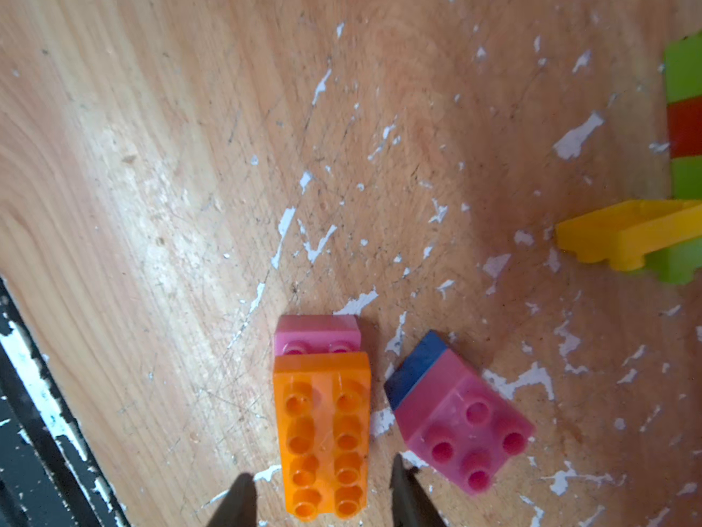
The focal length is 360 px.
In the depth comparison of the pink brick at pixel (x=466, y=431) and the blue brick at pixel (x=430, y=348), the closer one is the pink brick.
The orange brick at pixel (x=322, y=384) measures 2.9 cm across.
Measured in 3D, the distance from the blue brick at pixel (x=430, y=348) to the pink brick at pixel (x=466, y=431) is 3.2 cm.
